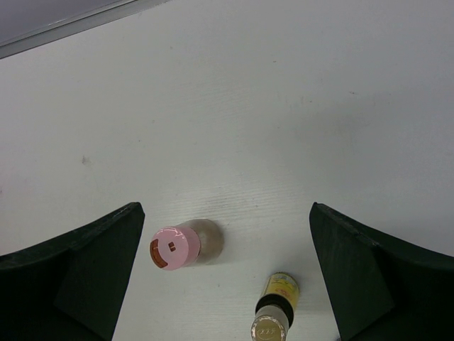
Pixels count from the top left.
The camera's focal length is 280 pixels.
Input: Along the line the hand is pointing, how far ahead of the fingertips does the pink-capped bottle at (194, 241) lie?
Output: 6.2 cm.
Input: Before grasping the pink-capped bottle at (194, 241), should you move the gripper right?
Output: Nope.
